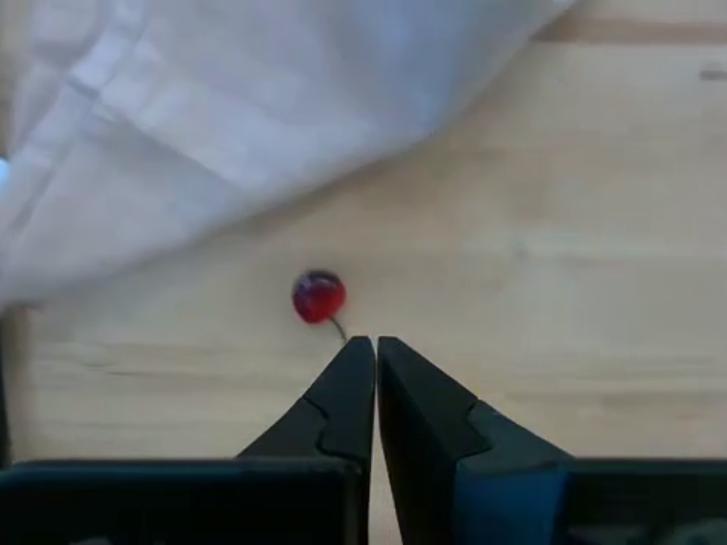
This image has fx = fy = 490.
pixel (14, 288)/pixel (571, 295) closer to camera	pixel (14, 288)
closest between pixel (140, 426) and pixel (131, 221)	pixel (131, 221)
the beige cloth at (199, 123) observed depth	19.2 centimetres
